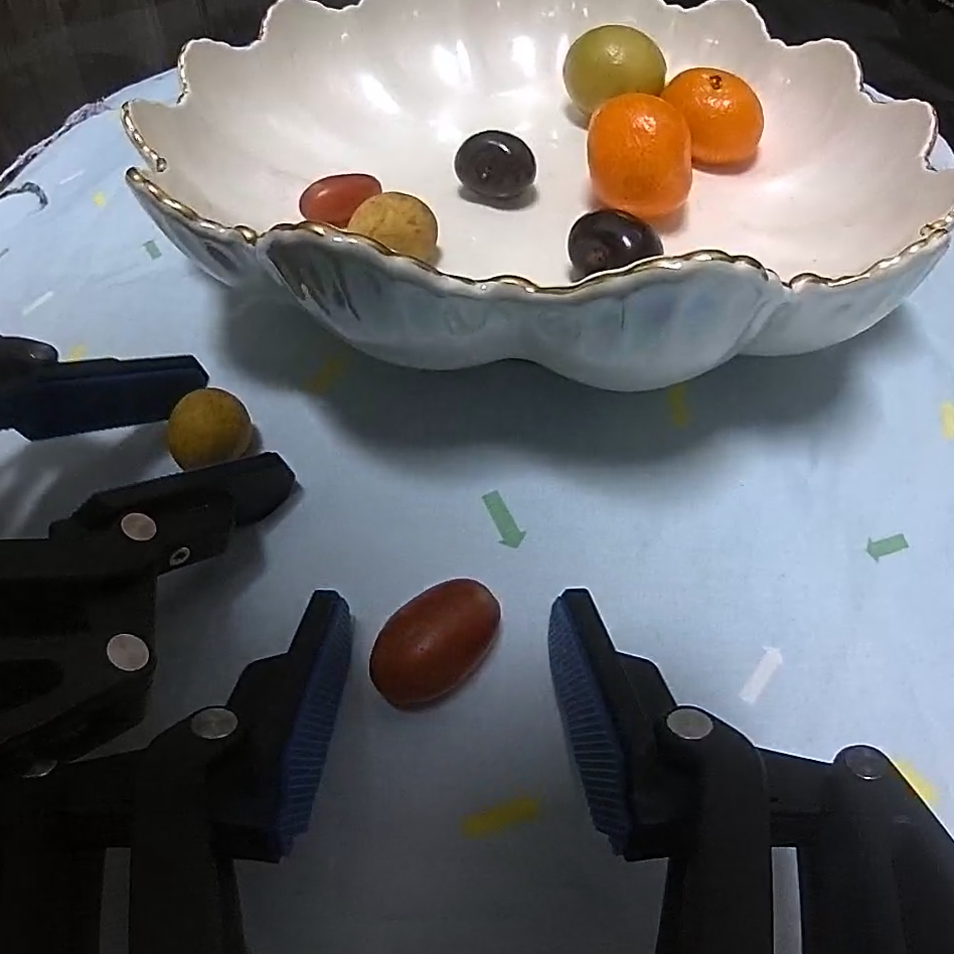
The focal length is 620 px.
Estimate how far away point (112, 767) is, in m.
0.07
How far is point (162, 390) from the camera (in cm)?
14.6
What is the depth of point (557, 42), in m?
0.27
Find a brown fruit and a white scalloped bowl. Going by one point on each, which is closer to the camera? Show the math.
Brown fruit: at (437, 637), depth ≈ 11.3 cm
White scalloped bowl: at (794, 252), depth ≈ 18.6 cm
Depths: 11.3 < 18.6
Closer: brown fruit
